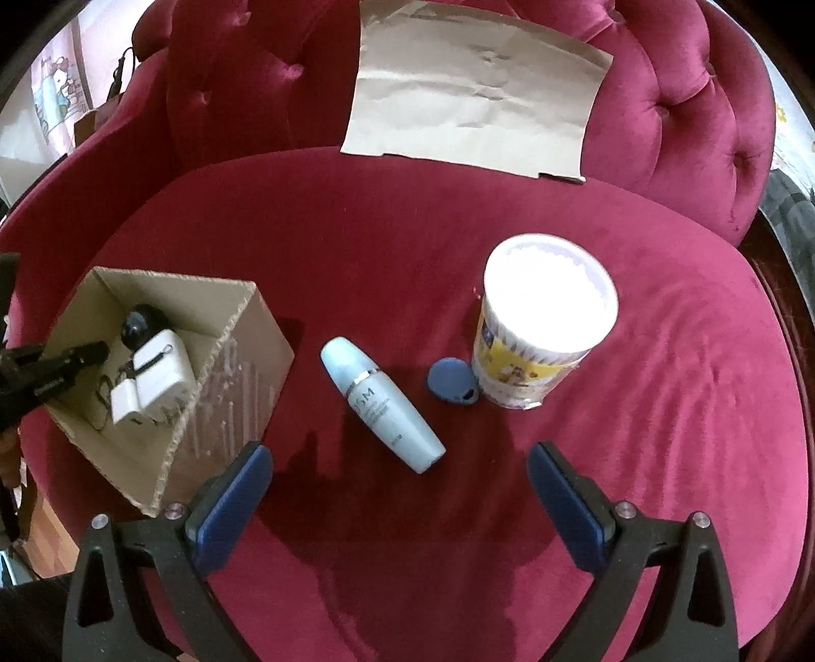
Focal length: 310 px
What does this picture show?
A robot gripper is over a red velvet seat that holds a cardboard box with a few items in it, a pale blue bottle, a small round blue object and a white tub, with a sheet of brown cardboard against the backrest.
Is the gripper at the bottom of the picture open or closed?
The gripper is open.
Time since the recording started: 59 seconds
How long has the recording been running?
It has been running for 59 seconds.
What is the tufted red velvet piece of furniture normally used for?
It is normally used for sitting on.
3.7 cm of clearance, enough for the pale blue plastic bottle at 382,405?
Yep.
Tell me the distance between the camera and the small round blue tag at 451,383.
18.2 cm.
